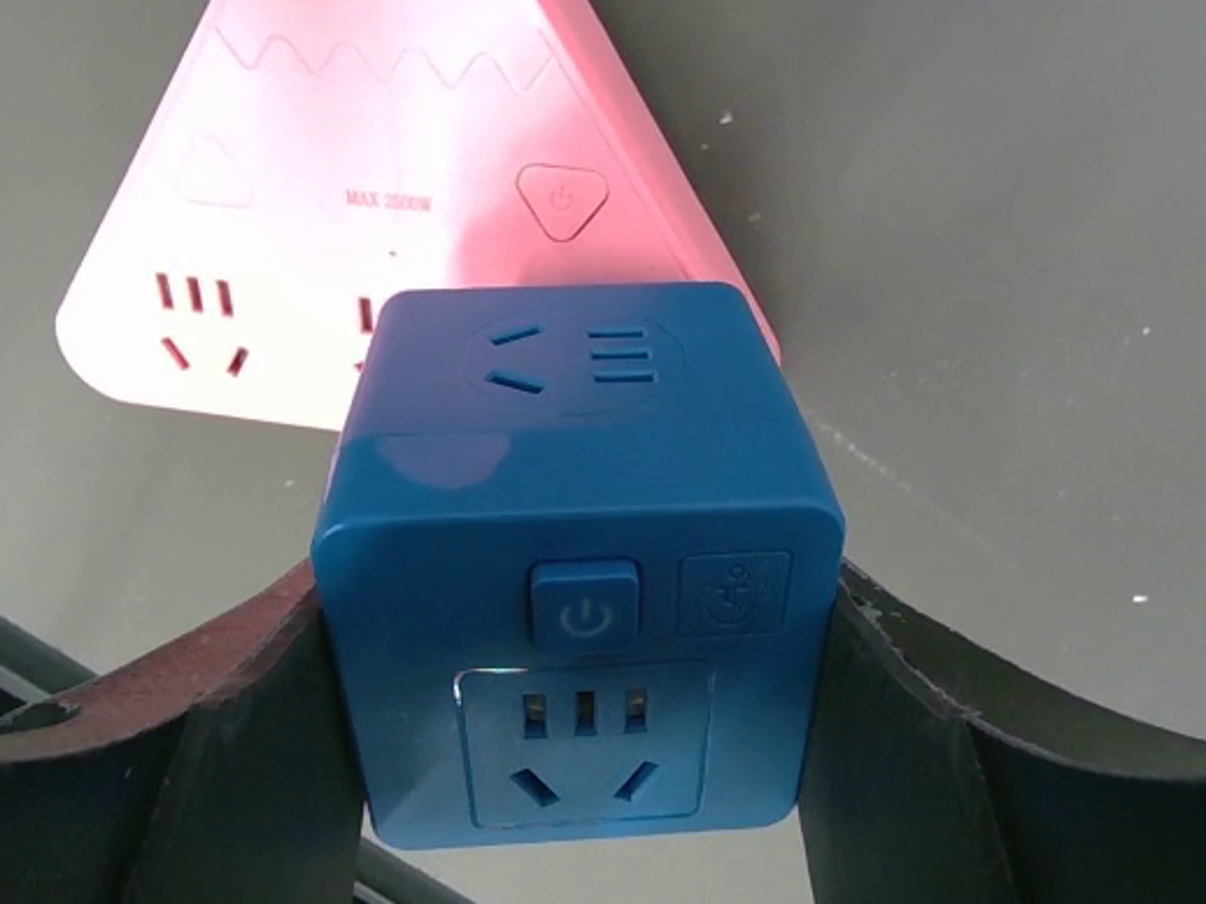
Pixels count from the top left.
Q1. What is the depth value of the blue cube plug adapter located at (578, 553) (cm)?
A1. Somewhere near 9.9 cm.

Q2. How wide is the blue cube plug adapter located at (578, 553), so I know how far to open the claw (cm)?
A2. Best guess: 5.8 cm.

